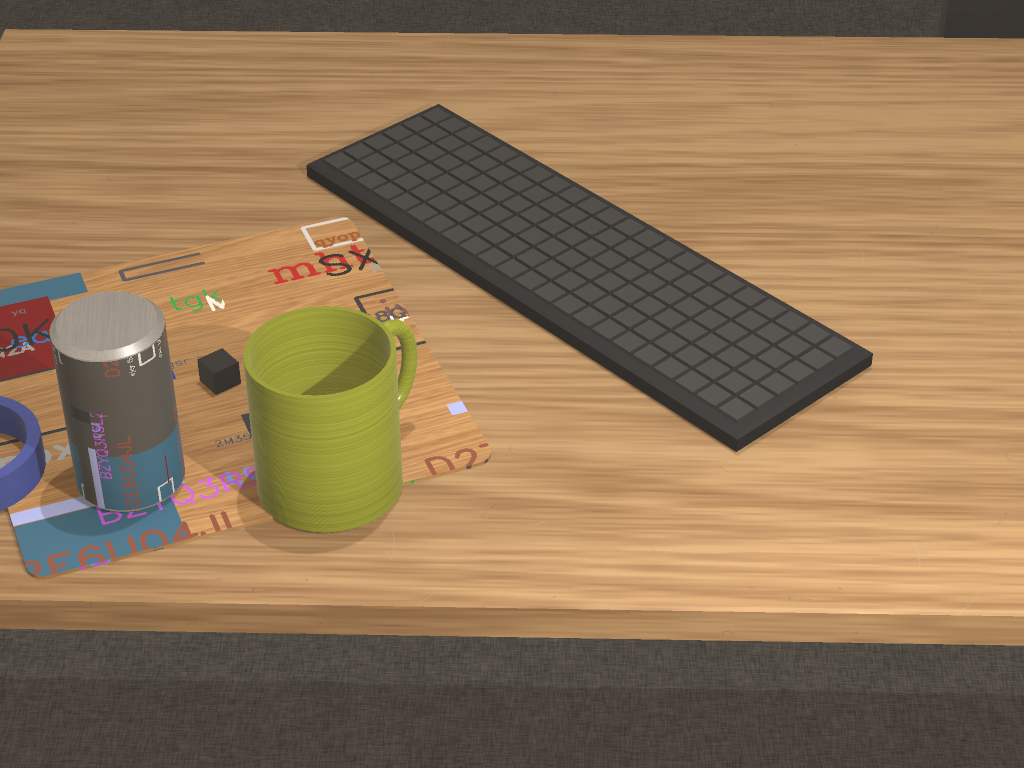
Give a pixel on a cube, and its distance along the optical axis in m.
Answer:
[219,371], 1.321 m

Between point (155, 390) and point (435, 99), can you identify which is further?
point (435, 99)

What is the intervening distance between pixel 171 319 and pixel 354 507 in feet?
0.826

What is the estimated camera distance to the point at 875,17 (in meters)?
3.700

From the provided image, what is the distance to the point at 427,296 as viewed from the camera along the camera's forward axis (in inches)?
55.89

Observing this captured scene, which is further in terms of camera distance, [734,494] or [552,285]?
[552,285]

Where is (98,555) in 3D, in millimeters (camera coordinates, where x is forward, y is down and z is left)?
(1212, 101, 243)

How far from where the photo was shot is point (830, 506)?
4.091 feet

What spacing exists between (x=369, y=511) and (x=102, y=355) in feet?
0.604

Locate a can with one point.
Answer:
(118,400)

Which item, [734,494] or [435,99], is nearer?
[734,494]

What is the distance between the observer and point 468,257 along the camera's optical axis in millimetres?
1432

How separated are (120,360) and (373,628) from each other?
212mm

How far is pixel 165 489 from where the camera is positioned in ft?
4.070

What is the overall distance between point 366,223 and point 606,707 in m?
1.048

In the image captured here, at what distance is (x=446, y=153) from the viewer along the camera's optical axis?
153.9 cm

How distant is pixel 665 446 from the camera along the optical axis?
1292mm

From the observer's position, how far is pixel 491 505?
124.9cm

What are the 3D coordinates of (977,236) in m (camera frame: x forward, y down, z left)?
(1.474, -0.105, -0.333)
